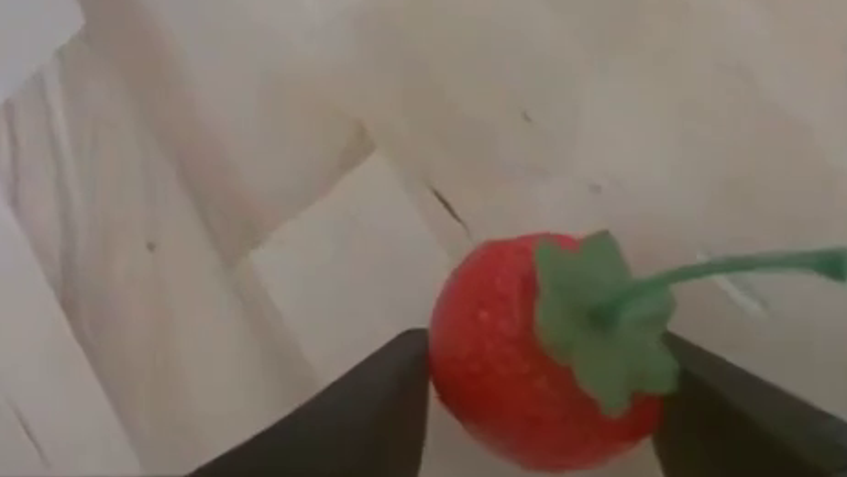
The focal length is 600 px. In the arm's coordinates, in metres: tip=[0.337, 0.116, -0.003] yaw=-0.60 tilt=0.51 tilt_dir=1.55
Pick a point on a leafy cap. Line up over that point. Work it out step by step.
Leafy cap: at (640, 362)
Where the gripper would land: (543, 347)
Offset right in the image ≈ 0.018 m
Offset up in the image ≈ 0.000 m
Image right, in the arm's axes = (cos(yaw), sin(yaw)) = (cos(-0.60), sin(-0.60)) = (0.825, -0.565)
Image up, in the arm's axes = (-sin(yaw), cos(yaw)) = (0.565, 0.825)
Move = offset right * image right + offset up * image up = 0.018 * (0.825, -0.565) + 0.000 * (0.565, 0.825) = (0.015, -0.010) m
New position = tip + move = (0.337, 0.116) + (0.015, -0.010) = (0.352, 0.106) m
Length of the move = sqrt(0.015^2 + (-0.010)^2) = 0.018 m
Already lined up (within 0.02 m)? 0.018 < 0.02, so yes
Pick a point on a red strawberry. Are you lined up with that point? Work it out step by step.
Red strawberry: at (519, 362)
Where the gripper would land: (543, 347)
Offset right in the image ≈ 0.001 m
Offset up in the image ≈ 0.001 m
Image right, in the arm's axes = (cos(yaw), sin(yaw)) = (cos(-0.60), sin(-0.60)) = (0.825, -0.565)
Image up, in the arm's axes = (-sin(yaw), cos(yaw)) = (0.565, 0.825)
Move = offset right * image right + offset up * image up = 0.001 * (0.825, -0.565) + 0.001 * (0.565, 0.825) = (0.001, 0.000) m
New position = tip + move = (0.337, 0.116) + (0.001, 0.000) = (0.338, 0.116) m
Length of the move = sqrt(0.001^2 + 0.000^2) = 0.001 m
Lined up (within 0.02 m)? 0.001 < 0.02, so yes
